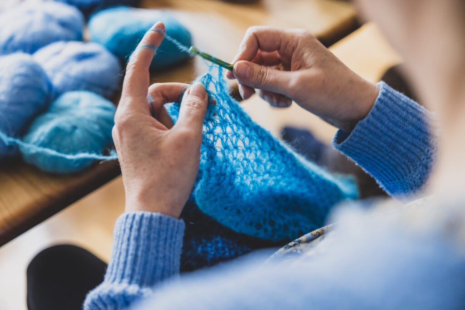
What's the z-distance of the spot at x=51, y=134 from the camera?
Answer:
Approx. 44.8 cm.
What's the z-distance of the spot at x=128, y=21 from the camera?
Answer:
Approx. 54.1 cm.
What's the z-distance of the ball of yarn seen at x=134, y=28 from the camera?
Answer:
Approx. 53.2 cm.
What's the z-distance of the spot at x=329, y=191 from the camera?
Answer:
Approx. 47.1 cm.
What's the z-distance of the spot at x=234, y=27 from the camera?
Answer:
Approx. 60.2 cm.
